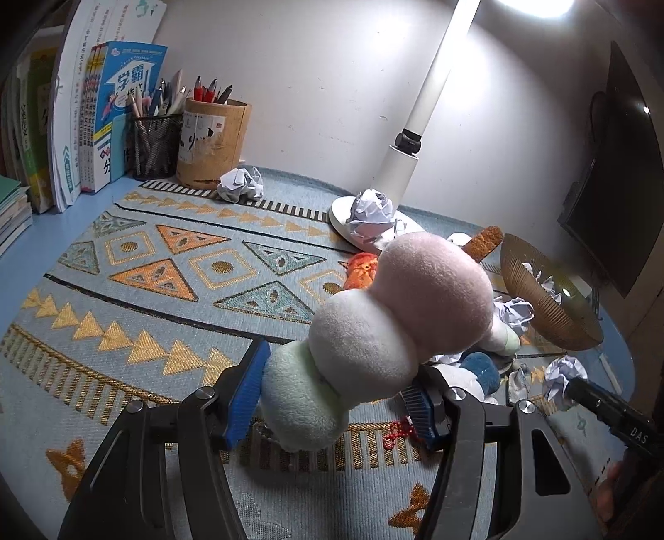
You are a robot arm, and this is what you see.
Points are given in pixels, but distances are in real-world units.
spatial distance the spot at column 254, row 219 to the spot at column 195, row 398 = 0.241m.
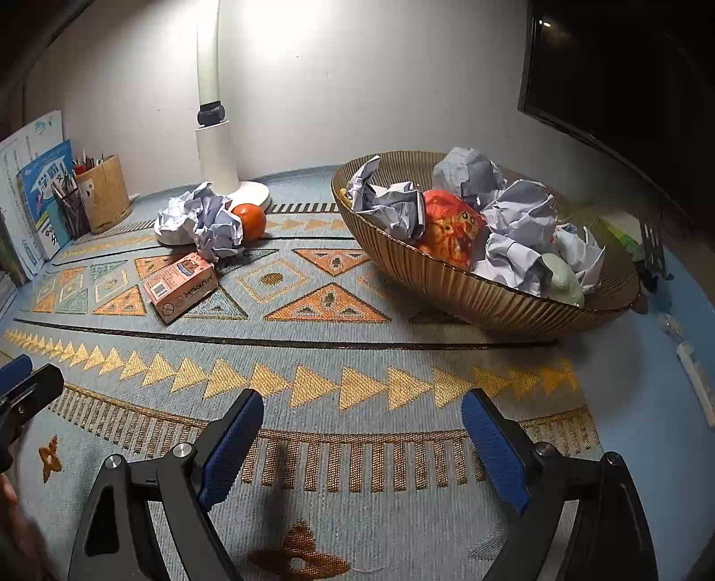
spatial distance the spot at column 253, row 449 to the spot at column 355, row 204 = 0.145m.
